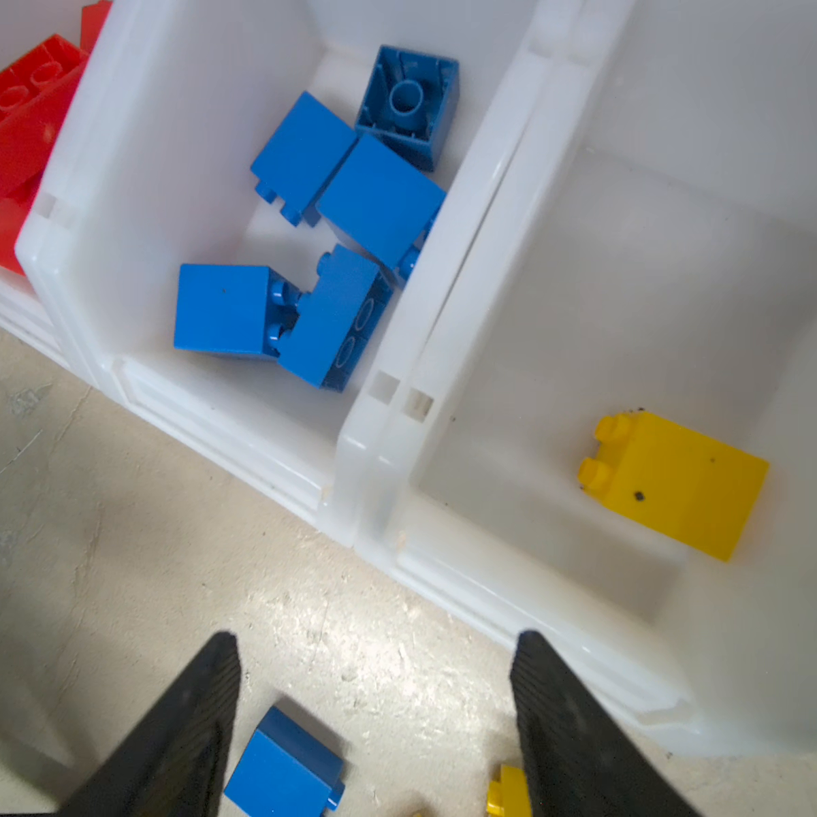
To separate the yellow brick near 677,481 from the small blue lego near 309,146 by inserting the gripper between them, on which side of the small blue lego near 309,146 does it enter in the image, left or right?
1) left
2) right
2
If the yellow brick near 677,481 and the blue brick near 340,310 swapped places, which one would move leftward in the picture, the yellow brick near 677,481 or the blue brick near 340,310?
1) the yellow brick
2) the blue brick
1
